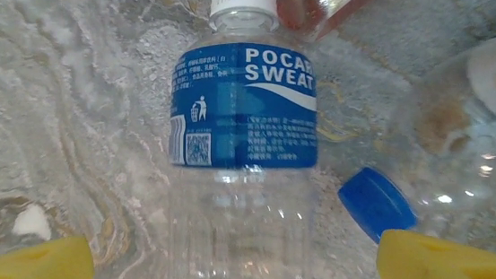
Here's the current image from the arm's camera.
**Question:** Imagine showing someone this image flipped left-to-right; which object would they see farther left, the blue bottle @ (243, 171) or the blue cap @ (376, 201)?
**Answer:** the blue cap

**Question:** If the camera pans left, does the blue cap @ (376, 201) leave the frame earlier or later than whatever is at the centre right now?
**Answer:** earlier

